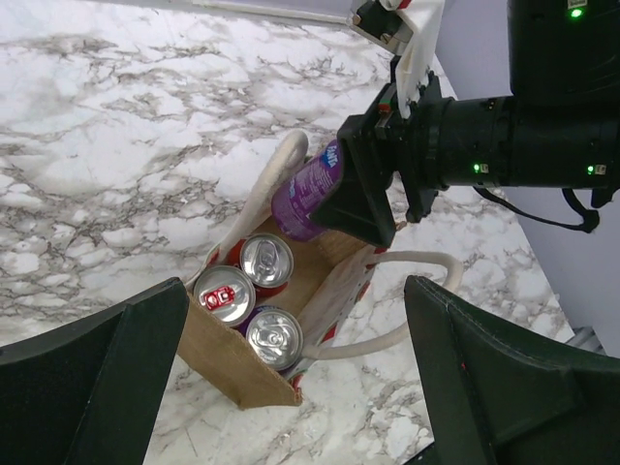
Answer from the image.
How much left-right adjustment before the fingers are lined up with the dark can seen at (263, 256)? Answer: Left by 4 centimetres
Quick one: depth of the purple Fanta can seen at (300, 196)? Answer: 33 centimetres
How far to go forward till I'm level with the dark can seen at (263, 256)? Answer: 14 centimetres
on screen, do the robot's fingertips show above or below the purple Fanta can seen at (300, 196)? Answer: Below
